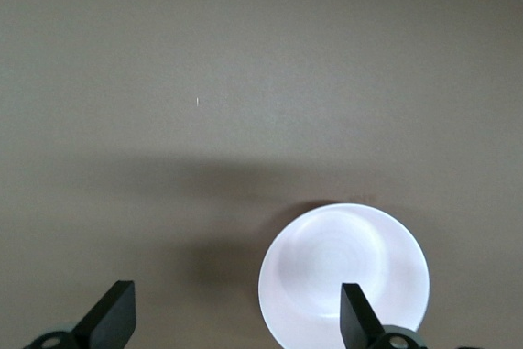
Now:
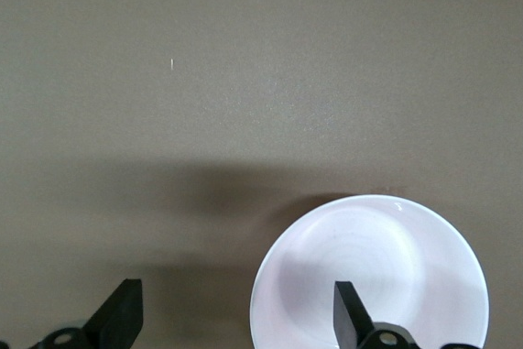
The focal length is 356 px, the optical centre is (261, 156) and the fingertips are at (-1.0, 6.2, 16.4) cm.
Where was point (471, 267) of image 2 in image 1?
[417, 261]
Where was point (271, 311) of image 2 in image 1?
[273, 288]
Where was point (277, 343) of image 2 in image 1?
[279, 313]
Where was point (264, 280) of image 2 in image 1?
[268, 265]
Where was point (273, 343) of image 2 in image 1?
[276, 314]
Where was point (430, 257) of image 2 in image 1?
[391, 252]
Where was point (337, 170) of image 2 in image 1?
[324, 181]
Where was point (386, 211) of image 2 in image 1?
[362, 214]
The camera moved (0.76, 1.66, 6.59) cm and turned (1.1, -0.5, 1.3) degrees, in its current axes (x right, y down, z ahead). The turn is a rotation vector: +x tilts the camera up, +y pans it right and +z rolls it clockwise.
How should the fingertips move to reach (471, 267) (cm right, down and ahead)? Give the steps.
In image 1: (417, 261)
Lens distortion: small
Without the rotation = (417, 261) rotated by (-1.1, 0.5, -1.3) degrees = (424, 265)
Disparity in x = 424 − 471 = -47 px
Pixels from centre = 424 − 261 = 163 px
Depth = (focal length × move right − pixels from centre × move ahead) ÷ disparity = (356 × 0.76 − 163 × 6.59) ÷ (-47) = (270.56 − 1074.17) ÷ (-47) = -803.61 ÷ (-47) = 17.1 cm
Right of the camera = (x − centre x) × depth ÷ focal length = (471 − 261) × 17.1 ÷ 356 = 10.1 cm
Down from the camera = (y − centre y) × depth ÷ focal length = (267 − 156) × 17.1 ÷ 356 = 5.3 cm
From the fingertips = (right, down, depth) − fingertips = (10.1, 5.3, 17.1) − (-1.0, 6.2, 16.4) = (11.1, -0.9, 0.7) cm
If I closed now, would that point be between the fingertips? no
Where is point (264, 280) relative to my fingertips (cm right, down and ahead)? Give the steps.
In image 1: (268, 265)
Lens distortion: small
Without the rotation = (268, 265) rotated by (-1.1, 0.5, -1.3) degrees = (274, 272)
Disparity in x = 274 − 264 = 10 px
Pixels from centre = 274 − 261 = 13 px
Depth = (focal length × move right − pixels from centre × move ahead) ÷ disparity = (356 × 0.76 − 13 × 6.59) ÷ 10 = (270.56 − 85.67) ÷ 10 = 184.89 ÷ 10 = 18.5 cm
Right of the camera = (x − centre x) × depth ÷ focal length = (264 − 261) × 18.5 ÷ 356 = 0.2 cm
Down from the camera = (y − centre y) × depth ÷ focal length = (280 − 156) × 18.5 ÷ 356 = 6.4 cm
From the fingertips = (right, down, depth) − fingertips = (0.2, 6.4, 18.5) − (-1.0, 6.2, 16.4) = (1.2, 0.2, 2.1) cm
If I closed now, would that point be between the fingertips? no
